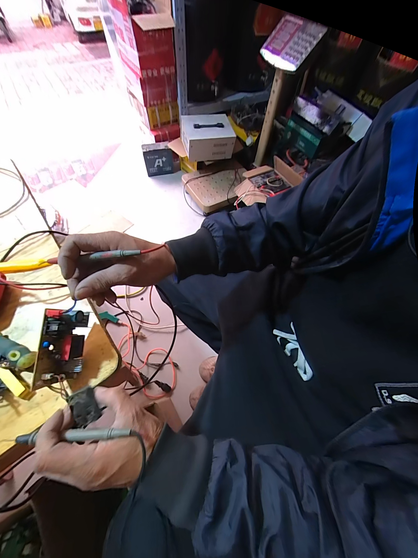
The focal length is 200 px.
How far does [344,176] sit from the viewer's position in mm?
256

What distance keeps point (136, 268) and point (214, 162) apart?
114.0cm

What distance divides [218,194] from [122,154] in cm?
74.0

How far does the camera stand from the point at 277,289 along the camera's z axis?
454mm

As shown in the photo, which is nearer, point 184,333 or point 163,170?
point 184,333

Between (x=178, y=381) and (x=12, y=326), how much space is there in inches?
23.45

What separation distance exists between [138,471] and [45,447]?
0.10 meters

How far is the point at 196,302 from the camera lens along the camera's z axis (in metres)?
0.54

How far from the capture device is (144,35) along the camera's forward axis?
0.81m

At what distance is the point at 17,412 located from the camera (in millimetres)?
273

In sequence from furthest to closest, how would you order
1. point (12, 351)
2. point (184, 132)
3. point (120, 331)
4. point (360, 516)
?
point (184, 132) → point (120, 331) → point (12, 351) → point (360, 516)

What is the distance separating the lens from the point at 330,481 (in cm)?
22.7

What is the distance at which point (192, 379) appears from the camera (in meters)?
0.81

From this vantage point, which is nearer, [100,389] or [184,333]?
[100,389]

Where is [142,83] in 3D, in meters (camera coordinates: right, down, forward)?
(-0.330, -0.964, 1.001)

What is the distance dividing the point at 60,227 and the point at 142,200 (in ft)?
1.52

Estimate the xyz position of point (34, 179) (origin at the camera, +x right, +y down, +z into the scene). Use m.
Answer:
(-1.049, -0.595, 1.219)

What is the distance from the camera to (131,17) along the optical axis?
2.417ft

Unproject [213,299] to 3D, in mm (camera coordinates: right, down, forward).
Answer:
(11, 55, 531)

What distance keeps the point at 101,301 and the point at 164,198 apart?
1.15 metres

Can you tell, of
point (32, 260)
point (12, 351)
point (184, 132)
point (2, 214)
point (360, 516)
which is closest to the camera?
point (360, 516)

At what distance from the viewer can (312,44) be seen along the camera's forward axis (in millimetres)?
746

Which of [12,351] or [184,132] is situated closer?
[12,351]
